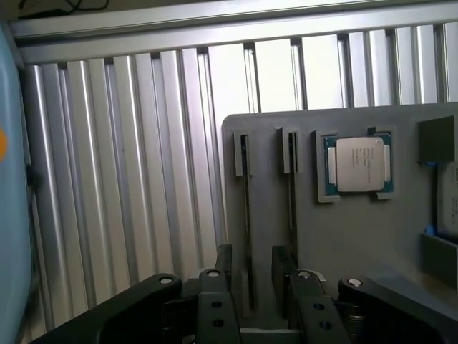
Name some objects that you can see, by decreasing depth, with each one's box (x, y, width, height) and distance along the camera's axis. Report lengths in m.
1. gray plastic tray: [223, 103, 235, 225], 0.236 m
2. gray plastic holder: [312, 125, 86, 78], 0.223 m
3. silver CPU processor: [328, 137, 63, 55], 0.220 m
4. silver CPU processor: [437, 162, 21, 72], 0.216 m

